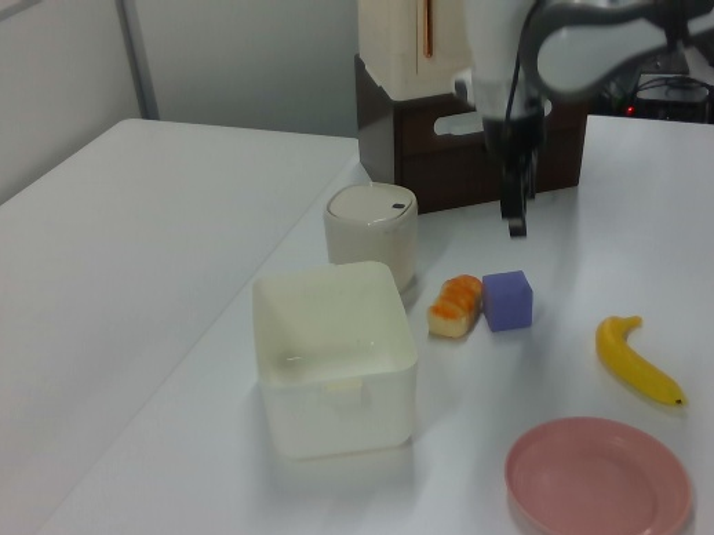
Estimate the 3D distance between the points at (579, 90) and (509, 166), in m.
0.192
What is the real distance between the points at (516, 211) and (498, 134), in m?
0.098
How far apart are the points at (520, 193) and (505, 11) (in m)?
0.218
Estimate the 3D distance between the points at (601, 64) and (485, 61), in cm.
16.5
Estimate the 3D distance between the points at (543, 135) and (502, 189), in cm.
8.4
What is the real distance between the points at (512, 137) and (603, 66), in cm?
19.0
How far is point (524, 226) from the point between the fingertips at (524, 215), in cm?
5.3
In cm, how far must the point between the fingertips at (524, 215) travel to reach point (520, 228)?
6.0
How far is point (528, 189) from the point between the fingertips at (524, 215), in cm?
7.8
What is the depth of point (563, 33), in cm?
83.3
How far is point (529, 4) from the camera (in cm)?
92.3
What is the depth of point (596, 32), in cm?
82.6
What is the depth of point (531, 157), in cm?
108.5
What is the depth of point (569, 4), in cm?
83.8
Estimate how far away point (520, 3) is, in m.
0.917
